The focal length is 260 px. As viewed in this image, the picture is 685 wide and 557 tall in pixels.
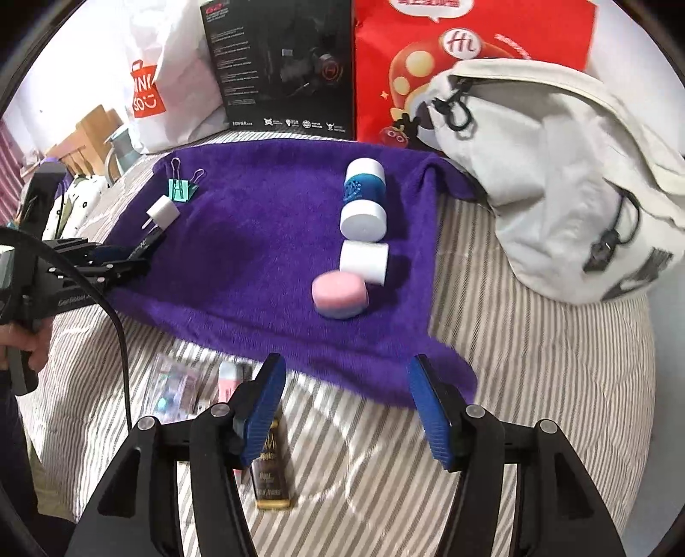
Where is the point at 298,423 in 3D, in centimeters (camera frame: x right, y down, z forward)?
(-3.3, 8.6, 15.5)

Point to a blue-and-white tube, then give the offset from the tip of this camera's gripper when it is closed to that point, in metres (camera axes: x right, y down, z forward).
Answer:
(363, 202), offset (0.011, -0.104, 0.060)

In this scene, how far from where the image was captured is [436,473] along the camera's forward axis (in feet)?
0.442

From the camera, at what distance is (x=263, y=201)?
244 millimetres

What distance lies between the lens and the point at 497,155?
144 millimetres

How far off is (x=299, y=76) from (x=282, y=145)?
10.4cm

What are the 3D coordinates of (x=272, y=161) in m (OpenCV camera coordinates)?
(-0.084, -0.144, 0.258)

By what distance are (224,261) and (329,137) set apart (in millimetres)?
219

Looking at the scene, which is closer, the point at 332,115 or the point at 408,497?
the point at 408,497

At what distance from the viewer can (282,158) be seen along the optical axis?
0.834 ft

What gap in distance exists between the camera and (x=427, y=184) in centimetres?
20.7

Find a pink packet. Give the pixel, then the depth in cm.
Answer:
(229, 377), 15.9 cm

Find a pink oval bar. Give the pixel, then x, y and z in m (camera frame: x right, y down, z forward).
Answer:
(340, 294), at (-0.005, 0.002, 0.156)

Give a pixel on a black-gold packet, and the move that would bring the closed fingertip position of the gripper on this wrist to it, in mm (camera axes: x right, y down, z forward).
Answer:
(272, 476), offset (-48, 78, 1)

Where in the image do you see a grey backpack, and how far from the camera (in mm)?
(556, 180), 118 mm

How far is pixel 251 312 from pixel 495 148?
0.215 meters

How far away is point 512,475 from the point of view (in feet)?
0.414

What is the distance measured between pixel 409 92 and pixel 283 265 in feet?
0.684

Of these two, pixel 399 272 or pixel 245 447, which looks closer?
pixel 245 447

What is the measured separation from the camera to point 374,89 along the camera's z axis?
8.53 inches

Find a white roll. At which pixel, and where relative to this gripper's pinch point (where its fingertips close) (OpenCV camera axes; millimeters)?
(363,262), offset (9, -56, 47)

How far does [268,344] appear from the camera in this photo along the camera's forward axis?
14.4 cm

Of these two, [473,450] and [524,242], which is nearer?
[473,450]
